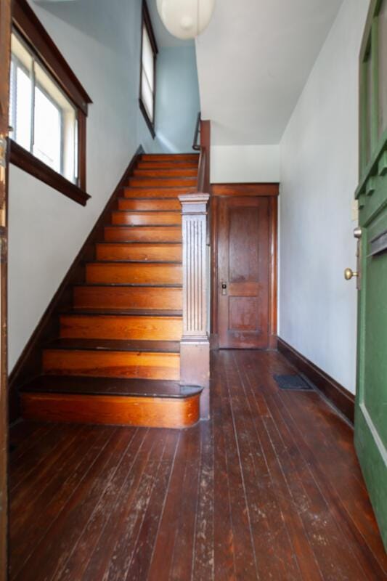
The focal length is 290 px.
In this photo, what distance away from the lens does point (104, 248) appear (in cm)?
275

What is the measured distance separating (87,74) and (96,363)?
2532 millimetres

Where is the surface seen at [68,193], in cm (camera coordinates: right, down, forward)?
(-99, -77, 227)

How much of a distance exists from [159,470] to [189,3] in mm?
2633

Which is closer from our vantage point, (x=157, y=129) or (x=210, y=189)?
(x=210, y=189)

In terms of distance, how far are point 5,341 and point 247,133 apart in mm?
3705

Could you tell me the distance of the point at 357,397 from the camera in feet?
4.40

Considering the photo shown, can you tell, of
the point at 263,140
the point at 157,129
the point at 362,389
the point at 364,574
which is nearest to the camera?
the point at 364,574

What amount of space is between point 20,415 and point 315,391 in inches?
80.6

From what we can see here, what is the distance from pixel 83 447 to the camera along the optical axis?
4.74 ft

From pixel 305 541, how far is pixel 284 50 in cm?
306

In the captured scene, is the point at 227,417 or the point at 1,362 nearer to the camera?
the point at 1,362

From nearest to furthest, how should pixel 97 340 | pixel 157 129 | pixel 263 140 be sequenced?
pixel 97 340 → pixel 263 140 → pixel 157 129

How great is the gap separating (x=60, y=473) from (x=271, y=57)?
317cm

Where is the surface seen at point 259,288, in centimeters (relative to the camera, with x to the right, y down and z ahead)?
(86, -2, 372)

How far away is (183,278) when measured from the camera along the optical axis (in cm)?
176

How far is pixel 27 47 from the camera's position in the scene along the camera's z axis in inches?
69.5

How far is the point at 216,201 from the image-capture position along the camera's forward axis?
12.3 ft

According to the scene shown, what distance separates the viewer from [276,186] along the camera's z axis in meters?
3.71

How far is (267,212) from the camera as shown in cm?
374

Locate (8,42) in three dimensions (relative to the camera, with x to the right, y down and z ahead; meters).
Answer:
(-0.38, -0.51, 0.59)

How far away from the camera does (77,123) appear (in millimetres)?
2449

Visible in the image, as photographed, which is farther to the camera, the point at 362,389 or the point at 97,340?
the point at 97,340
